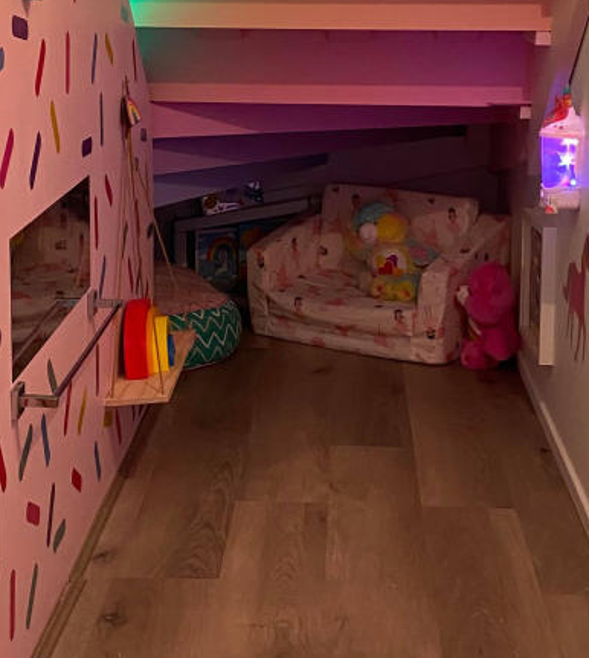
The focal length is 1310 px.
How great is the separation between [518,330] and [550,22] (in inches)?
50.4

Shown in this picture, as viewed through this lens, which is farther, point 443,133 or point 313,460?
point 443,133

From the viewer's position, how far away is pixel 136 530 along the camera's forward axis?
3.20m

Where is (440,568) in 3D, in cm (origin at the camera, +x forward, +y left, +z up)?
(303, -33, -53)

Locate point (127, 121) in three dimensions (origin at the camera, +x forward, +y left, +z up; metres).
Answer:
(3.38, 0.44, 0.54)

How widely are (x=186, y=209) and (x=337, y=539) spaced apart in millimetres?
1913

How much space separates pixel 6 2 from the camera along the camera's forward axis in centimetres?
217

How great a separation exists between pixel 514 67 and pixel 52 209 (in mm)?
1684

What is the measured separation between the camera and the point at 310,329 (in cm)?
456

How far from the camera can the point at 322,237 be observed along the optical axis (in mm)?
4757

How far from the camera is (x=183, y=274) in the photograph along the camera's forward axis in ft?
15.2

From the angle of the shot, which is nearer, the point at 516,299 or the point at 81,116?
the point at 81,116

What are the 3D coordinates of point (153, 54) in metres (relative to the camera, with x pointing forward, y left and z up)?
(3.73, 0.41, 0.80)

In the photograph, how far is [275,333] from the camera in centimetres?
463

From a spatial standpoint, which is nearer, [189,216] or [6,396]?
[6,396]

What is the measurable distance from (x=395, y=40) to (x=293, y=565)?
152 centimetres

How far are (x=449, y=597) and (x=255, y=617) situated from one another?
1.39ft

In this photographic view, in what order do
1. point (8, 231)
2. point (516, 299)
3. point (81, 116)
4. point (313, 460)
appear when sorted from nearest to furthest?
point (8, 231), point (81, 116), point (313, 460), point (516, 299)

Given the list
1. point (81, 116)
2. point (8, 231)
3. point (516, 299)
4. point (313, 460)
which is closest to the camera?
point (8, 231)

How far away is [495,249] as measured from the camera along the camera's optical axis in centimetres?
455

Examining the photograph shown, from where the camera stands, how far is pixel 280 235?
469 cm

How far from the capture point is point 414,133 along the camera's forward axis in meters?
5.02

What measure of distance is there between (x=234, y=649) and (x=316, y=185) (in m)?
2.63
